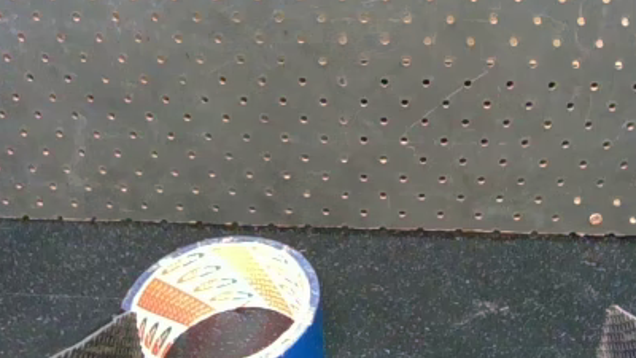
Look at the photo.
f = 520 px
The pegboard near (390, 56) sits 31 cm from the camera.
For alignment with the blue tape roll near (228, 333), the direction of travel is left.
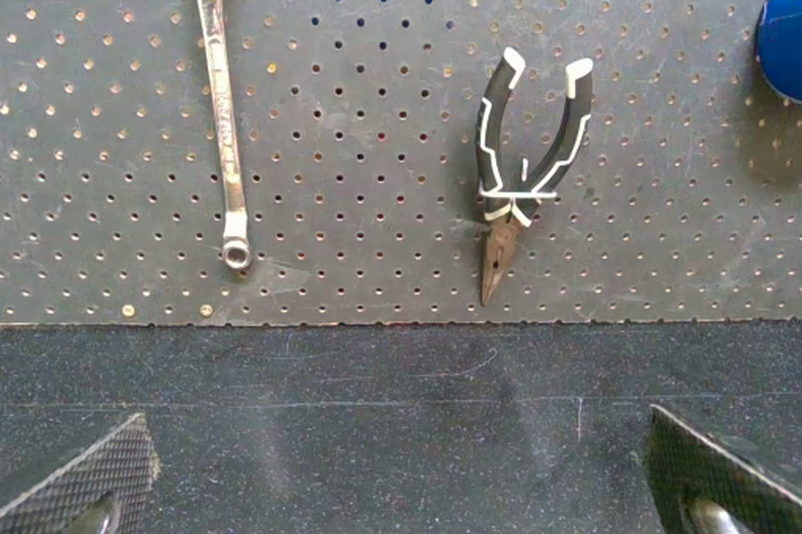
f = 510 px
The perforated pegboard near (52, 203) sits 32 cm from the camera.
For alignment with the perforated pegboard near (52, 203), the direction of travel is left.
